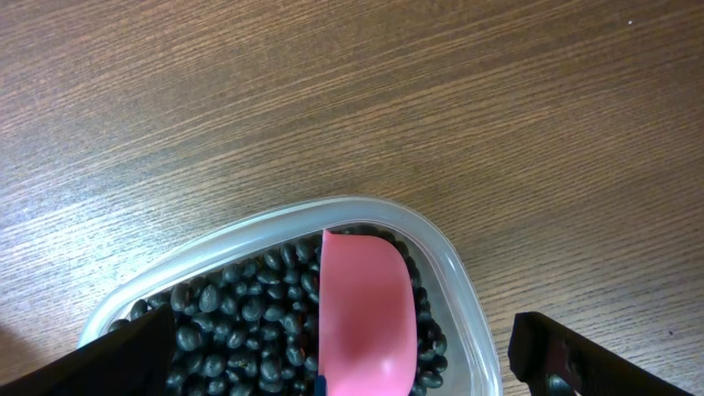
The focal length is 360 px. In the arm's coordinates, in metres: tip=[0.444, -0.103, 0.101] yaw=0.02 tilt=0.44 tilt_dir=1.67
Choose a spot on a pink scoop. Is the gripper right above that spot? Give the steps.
Pink scoop: at (367, 347)
Spot straight below the gripper: (351, 295)
Gap right in the picture ≈ 0.006 m
Gap up in the picture ≈ -0.018 m
Picture right, in the arm's axes = (cos(yaw), sin(yaw)) = (cos(0.02), sin(0.02)) = (1.000, 0.020)
Picture up, in the arm's axes = (-sin(yaw), cos(yaw)) = (-0.020, 1.000)
Move = gap right × picture right + gap up × picture up = 0.006 × (1.000, 0.020) + (-0.018) × (-0.020, 1.000) = (0.006, -0.018) m
New position = tip + move = (0.444, -0.103) + (0.006, -0.018) = (0.450, -0.121) m
Distance to move = √(0.006² + (-0.018)²) = 0.019 m
Lined up (within 0.02 m)? 0.019 < 0.02, so yes
